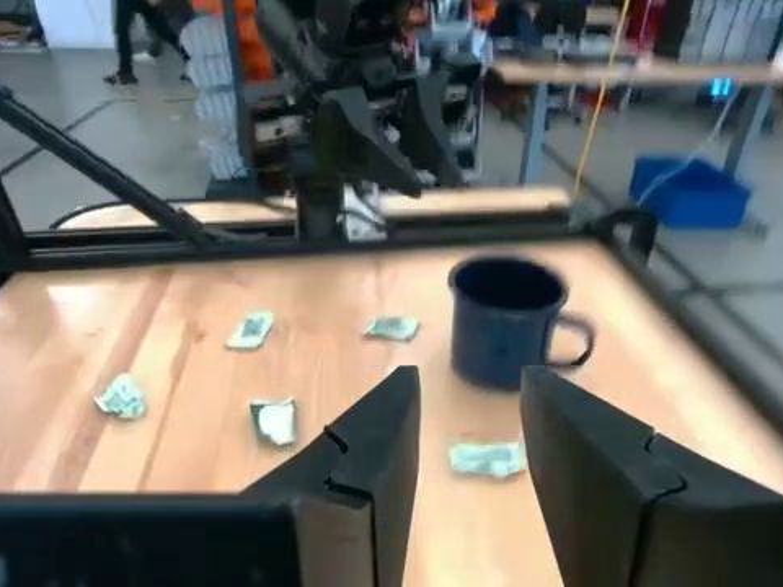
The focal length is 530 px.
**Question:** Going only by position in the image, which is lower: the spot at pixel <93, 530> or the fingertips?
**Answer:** The spot at pixel <93, 530>.

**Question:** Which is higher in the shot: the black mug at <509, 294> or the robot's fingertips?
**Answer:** The black mug at <509, 294>.

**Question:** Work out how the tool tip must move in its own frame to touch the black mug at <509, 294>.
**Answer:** Right by 0.076 m / down by 0.116 m / forward by 0.368 m.

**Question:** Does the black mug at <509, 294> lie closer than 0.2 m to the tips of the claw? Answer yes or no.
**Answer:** No.

